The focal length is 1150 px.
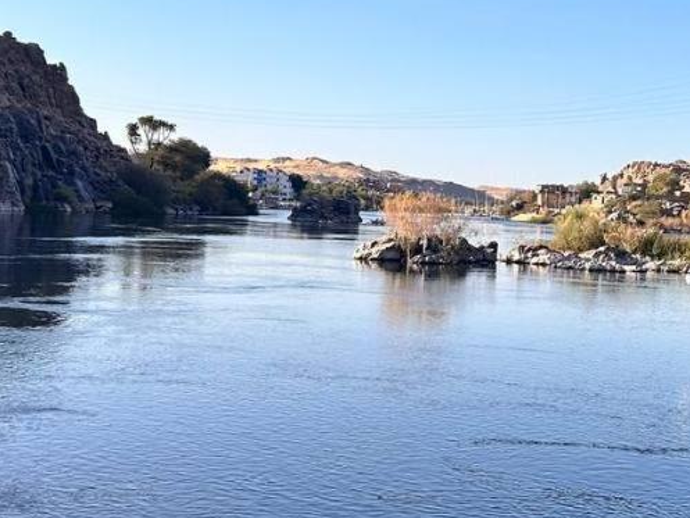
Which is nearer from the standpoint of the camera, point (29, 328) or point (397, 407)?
point (397, 407)

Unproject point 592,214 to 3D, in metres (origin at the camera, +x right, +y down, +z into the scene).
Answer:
(10.68, -1.91, 48.88)

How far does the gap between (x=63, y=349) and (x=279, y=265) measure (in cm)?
2292

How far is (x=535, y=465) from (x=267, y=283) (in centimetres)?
2185

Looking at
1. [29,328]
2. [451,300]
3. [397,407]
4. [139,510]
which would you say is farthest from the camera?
[451,300]

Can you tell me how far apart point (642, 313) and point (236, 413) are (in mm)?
15161

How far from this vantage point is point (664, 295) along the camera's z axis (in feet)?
103

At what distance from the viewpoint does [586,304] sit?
28354 mm

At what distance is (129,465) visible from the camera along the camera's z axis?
10.9 meters

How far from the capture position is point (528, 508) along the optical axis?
9771mm

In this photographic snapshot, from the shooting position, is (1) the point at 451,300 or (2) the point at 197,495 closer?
(2) the point at 197,495

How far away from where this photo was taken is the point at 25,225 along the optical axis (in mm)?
69711

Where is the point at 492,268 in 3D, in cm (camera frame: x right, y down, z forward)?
(541, 35, 4183)

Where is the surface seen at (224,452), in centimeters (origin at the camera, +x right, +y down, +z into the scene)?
(-117, 189, 1154)

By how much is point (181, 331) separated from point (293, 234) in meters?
52.3

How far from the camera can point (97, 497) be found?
9.82 meters

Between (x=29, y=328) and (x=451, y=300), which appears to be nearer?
(x=29, y=328)

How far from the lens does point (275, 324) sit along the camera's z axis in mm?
22541

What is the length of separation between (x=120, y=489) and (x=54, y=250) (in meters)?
36.5

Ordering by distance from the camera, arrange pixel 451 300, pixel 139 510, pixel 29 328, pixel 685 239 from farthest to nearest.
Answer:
pixel 685 239 > pixel 451 300 > pixel 29 328 > pixel 139 510

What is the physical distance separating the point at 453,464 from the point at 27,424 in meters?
4.63

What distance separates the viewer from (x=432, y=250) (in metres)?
42.8

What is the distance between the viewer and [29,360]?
17.1m
